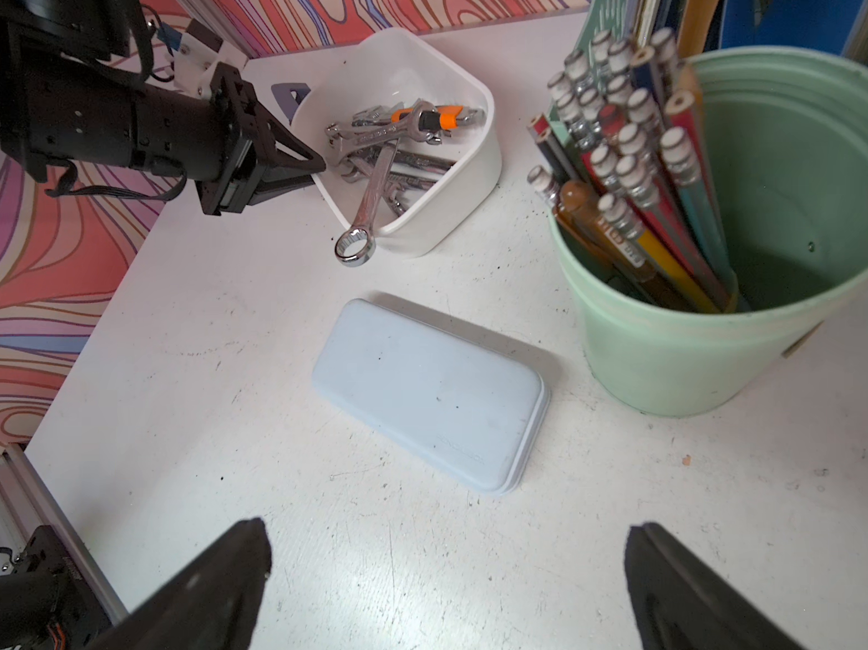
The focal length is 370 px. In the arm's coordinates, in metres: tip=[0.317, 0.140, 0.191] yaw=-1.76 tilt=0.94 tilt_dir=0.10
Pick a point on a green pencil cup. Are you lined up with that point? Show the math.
Green pencil cup: pixel (817, 137)
Where the gripper would land, going straight down: (558, 523)
Offset right in the image: about 0.127 m
Offset up in the image: about 0.128 m
Image right, in the arm's axes = (cos(yaw), sin(yaw)) = (cos(-1.76), sin(-1.76)) = (-0.188, -0.982)
Image up, in the arm's axes = (-sin(yaw), cos(yaw)) = (0.982, -0.188)
Move = offset right * image right + offset up * image up = 0.127 * (-0.188, -0.982) + 0.128 * (0.982, -0.188) = (0.102, -0.149) m
Target = tip + move = (0.317, 0.140) + (0.102, -0.149) = (0.419, -0.009) m
Length of the move = sqrt(0.102^2 + (-0.149)^2) = 0.181 m
Lined up (within 0.02 m)? 0.181 >= 0.02, so no
